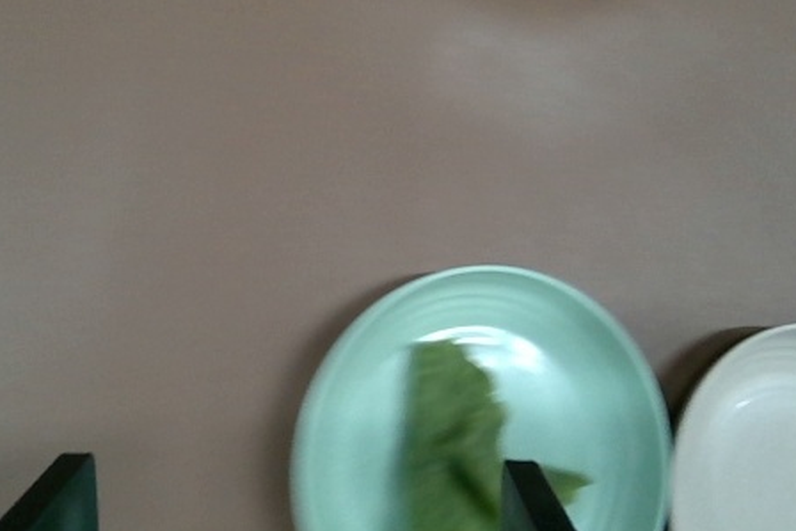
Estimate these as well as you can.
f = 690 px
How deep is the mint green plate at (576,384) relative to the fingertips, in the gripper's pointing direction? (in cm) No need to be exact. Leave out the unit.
21
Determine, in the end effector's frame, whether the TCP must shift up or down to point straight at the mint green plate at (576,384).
down
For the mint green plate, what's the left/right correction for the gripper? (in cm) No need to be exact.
14 right
